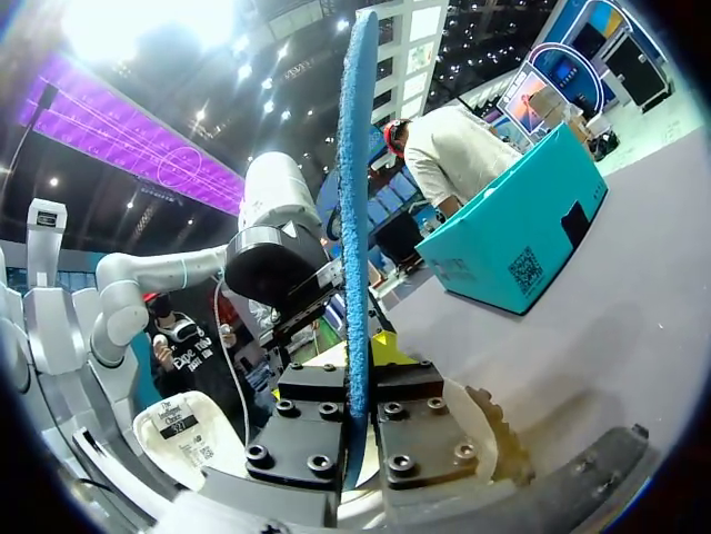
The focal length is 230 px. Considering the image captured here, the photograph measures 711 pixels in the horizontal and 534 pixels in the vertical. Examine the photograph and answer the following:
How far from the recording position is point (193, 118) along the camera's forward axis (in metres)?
3.585

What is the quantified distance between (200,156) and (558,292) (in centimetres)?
607.4

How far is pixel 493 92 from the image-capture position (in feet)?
18.969

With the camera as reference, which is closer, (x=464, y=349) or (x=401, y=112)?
(x=464, y=349)

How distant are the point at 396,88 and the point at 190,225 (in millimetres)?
7305

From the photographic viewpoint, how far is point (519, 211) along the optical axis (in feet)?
0.751

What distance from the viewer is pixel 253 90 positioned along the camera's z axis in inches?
159.52

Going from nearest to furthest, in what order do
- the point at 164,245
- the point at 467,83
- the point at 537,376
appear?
the point at 537,376, the point at 164,245, the point at 467,83

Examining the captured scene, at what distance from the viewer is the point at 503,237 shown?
0.755 feet

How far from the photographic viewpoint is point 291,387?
0.212 feet

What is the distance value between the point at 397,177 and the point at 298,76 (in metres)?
4.338

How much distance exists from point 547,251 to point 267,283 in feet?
1.034

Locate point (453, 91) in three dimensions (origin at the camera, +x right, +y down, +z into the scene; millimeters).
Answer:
(3272, -5752, 6318)

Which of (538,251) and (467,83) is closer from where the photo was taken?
(538,251)

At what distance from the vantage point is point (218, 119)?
13.320 feet

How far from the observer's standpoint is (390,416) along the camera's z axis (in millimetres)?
61

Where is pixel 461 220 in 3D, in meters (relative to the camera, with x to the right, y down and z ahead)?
(0.110, -0.038, 0.237)

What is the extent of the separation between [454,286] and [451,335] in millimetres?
148

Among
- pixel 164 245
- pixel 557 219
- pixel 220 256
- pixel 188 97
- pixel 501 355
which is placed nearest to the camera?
pixel 501 355

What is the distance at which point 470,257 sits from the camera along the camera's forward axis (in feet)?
0.914

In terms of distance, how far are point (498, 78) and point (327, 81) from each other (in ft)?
19.602

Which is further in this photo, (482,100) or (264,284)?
(482,100)

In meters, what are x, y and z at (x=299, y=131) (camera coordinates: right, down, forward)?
(-1.715, -3.492, 5.829)
